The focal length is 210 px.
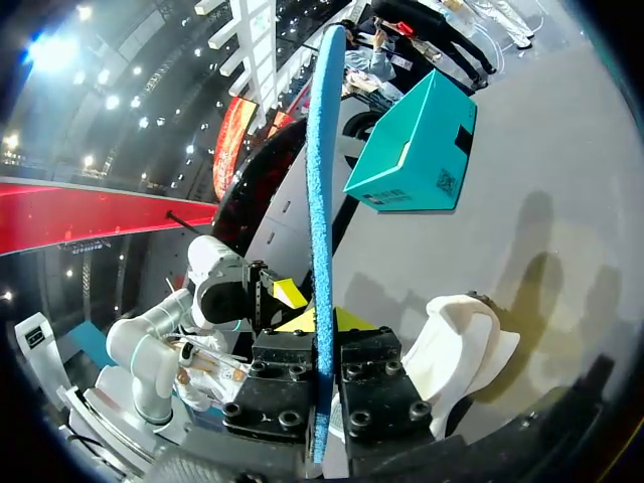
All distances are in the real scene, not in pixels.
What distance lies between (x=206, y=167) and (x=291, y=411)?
768.6 cm

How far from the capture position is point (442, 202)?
1.183ft

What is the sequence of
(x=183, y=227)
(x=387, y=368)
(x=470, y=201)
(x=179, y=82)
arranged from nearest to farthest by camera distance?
1. (x=387, y=368)
2. (x=470, y=201)
3. (x=179, y=82)
4. (x=183, y=227)

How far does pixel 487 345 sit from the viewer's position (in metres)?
0.131

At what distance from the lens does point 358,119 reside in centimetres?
260.7

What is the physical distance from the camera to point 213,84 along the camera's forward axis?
4783mm

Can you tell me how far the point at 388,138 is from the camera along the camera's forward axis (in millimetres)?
695

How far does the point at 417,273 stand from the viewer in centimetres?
38.5

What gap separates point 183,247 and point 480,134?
7345 mm

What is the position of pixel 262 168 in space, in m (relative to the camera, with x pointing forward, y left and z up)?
(2.521, 0.782, 0.803)

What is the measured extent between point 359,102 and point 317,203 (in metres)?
3.164

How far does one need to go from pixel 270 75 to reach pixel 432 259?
8694 mm

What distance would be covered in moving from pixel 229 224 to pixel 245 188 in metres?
0.501

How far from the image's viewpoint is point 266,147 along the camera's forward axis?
246.7cm

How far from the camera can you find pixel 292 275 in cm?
262.5

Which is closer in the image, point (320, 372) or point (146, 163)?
point (320, 372)

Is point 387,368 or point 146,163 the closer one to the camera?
point 387,368

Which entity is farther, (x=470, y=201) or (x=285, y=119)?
(x=285, y=119)

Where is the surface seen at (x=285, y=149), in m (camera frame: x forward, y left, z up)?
(2.527, 0.494, 1.050)

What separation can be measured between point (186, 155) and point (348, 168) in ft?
18.859

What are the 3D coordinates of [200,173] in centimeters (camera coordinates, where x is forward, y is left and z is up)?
(618.7, 419.7, 199.9)

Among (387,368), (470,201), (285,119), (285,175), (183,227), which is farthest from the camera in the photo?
(285,119)

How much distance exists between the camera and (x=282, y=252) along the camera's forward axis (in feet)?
8.432
